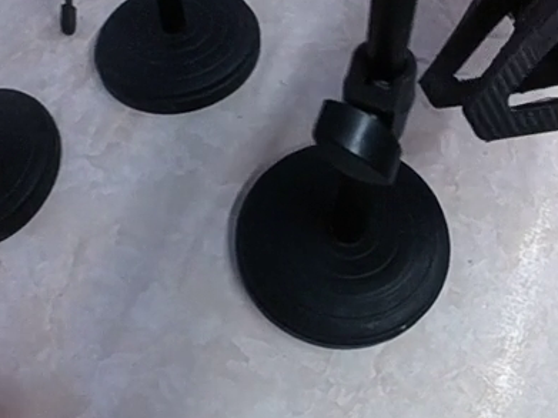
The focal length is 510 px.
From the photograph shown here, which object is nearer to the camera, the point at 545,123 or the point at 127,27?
the point at 545,123

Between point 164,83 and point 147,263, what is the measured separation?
4.34 inches

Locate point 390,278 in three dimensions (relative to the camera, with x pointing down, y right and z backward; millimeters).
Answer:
(36, 57, -251)

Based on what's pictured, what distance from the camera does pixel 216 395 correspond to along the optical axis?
23.7 cm

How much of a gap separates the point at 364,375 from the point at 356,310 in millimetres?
34

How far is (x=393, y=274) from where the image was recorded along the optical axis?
0.252 metres

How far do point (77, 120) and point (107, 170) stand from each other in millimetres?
46

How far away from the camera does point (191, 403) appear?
0.235 metres

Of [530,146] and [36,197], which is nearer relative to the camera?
[36,197]

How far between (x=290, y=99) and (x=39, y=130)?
0.520ft

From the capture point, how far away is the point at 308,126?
0.303 metres

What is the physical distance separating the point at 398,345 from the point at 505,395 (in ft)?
0.217

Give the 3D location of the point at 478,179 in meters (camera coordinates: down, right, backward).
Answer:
(-0.018, 0.122, -0.291)

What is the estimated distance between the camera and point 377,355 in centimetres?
24.7

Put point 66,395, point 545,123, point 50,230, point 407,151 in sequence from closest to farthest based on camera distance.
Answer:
point 545,123 → point 66,395 → point 50,230 → point 407,151

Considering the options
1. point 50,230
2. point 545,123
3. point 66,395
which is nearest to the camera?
point 545,123

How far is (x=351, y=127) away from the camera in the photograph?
0.141 m

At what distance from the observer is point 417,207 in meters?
0.265

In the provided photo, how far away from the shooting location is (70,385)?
236 millimetres

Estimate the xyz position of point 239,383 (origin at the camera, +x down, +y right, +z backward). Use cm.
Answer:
(8.6, -2.0, -24.0)

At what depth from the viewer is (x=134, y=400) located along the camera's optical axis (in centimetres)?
23.5

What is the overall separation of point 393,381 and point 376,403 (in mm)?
14

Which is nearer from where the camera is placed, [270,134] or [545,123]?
[545,123]
